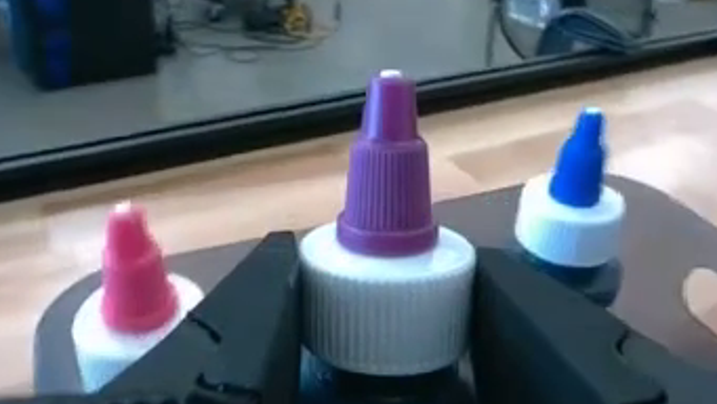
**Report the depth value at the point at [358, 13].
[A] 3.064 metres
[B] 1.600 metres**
A

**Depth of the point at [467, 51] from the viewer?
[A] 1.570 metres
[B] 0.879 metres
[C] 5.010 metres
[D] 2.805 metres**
D

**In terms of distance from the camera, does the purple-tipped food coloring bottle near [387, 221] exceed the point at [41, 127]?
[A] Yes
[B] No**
B

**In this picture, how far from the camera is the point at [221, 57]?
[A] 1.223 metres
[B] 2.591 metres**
B

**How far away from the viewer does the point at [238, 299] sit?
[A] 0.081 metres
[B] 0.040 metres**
A

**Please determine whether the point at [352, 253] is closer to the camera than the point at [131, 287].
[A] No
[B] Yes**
B

